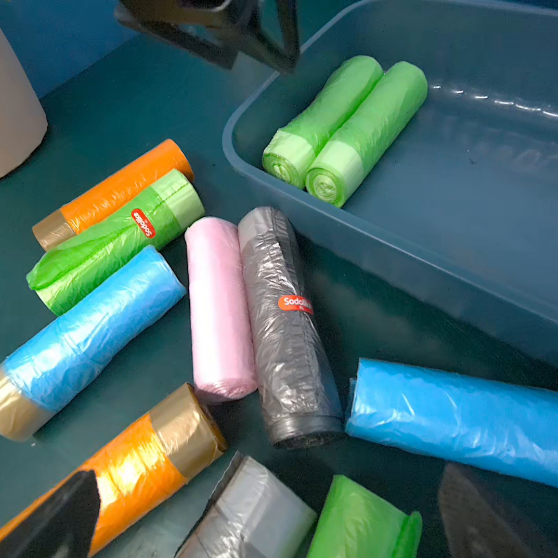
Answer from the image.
**To bring the green roll near (x=364, y=137) over to the blue roll near (x=55, y=365), does the robot need to move it down or up in the image?
1) down 2) up**
1) down

**Looking at the frame, which way is the orange roll near (x=117, y=189) from the blue roll near (x=55, y=365), up or down?
1) up 2) down**
1) up

**So in this shot, is the orange roll near (x=117, y=189) right or left of the grey roll near (x=301, y=408)?
1) left 2) right**
1) left

**So, is the blue roll near (x=55, y=365) currently left of my fingers?
1) No 2) Yes**
2) Yes

